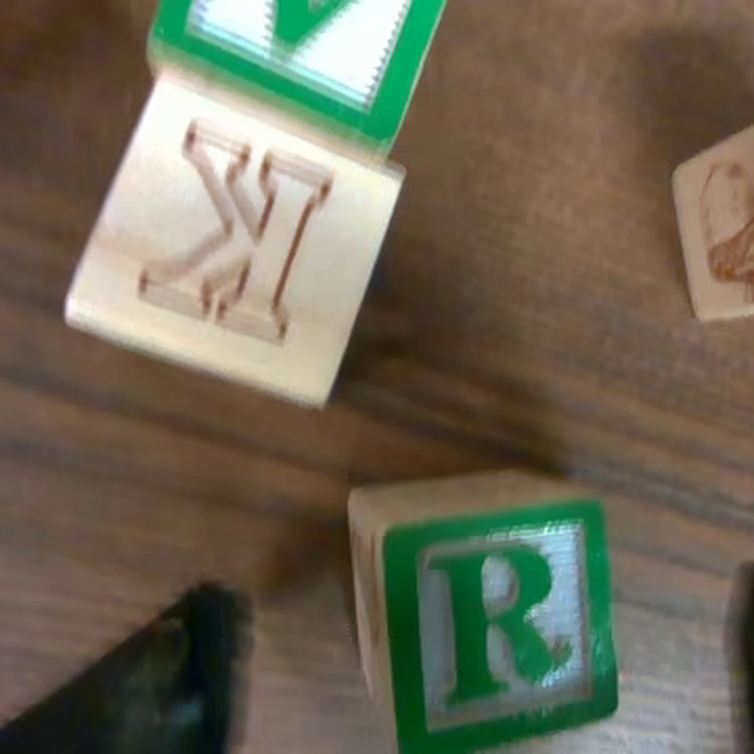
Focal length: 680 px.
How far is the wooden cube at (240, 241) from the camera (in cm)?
7.8
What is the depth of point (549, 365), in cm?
12.7
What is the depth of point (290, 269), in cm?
8.4
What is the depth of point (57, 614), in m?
0.100
